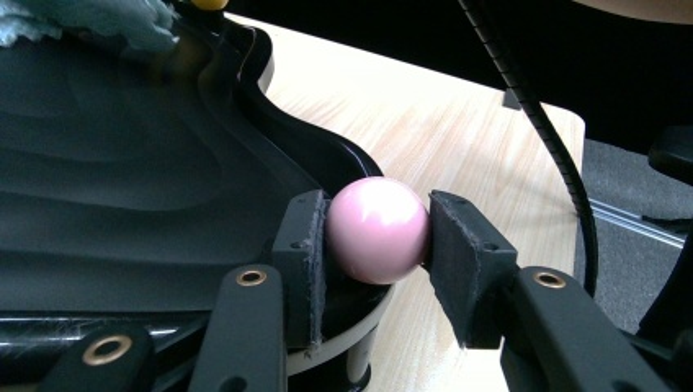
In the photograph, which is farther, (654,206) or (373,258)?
(654,206)

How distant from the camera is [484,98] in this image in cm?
43.6

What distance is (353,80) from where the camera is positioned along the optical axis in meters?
0.45

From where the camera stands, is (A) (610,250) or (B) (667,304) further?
(A) (610,250)

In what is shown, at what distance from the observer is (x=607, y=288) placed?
3.389 ft

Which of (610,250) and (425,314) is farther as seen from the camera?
(610,250)

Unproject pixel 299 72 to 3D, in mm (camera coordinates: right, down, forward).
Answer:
(-59, -157, 449)

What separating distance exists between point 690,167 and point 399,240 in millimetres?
352

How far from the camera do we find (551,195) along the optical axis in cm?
32.2

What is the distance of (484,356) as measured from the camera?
21.4 centimetres

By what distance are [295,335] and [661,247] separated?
1503 millimetres

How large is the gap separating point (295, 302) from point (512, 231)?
256mm

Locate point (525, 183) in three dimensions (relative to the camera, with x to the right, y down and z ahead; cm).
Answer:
(16.7, -1.2, 33.0)

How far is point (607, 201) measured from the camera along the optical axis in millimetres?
1284

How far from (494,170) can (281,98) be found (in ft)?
0.79

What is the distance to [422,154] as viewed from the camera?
1.142ft

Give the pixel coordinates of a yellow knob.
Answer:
(208, 4)

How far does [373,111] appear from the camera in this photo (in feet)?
1.30

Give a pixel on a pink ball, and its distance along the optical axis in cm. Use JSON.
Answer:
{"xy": [376, 229], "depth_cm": 9.1}
